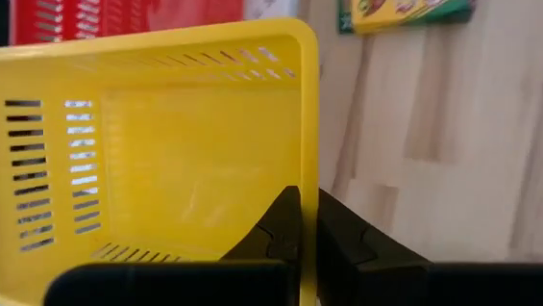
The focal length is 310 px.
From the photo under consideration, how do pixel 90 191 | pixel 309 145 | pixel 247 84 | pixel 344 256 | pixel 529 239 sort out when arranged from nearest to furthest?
pixel 344 256
pixel 309 145
pixel 247 84
pixel 90 191
pixel 529 239

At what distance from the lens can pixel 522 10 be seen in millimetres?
243

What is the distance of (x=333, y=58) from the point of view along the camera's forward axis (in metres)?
0.308

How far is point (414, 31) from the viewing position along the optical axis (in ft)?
0.906

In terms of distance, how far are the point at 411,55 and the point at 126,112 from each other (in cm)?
24.2

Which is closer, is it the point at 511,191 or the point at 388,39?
the point at 511,191

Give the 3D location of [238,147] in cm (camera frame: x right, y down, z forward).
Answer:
(-1.7, -0.3, 16.0)

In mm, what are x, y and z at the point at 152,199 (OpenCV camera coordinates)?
(-69, 27, 181)

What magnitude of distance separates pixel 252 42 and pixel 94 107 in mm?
134

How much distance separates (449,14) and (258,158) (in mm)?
207

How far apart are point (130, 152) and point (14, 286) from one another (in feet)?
0.270

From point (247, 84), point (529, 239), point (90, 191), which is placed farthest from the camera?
point (529, 239)

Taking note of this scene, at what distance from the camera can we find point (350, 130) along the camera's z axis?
0.305m

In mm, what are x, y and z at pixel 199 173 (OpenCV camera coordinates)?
(-39, 11, 170)

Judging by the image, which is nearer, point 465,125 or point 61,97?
point 61,97

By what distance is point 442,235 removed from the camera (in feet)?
0.905

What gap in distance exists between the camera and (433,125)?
27.4cm

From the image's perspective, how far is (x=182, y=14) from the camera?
0.219 m

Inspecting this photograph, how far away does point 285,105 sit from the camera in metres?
0.148

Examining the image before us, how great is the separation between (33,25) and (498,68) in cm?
35.0

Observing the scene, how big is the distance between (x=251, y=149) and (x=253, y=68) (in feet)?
0.146

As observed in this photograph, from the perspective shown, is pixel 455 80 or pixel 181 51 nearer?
pixel 181 51

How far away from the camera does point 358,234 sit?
7.0 cm
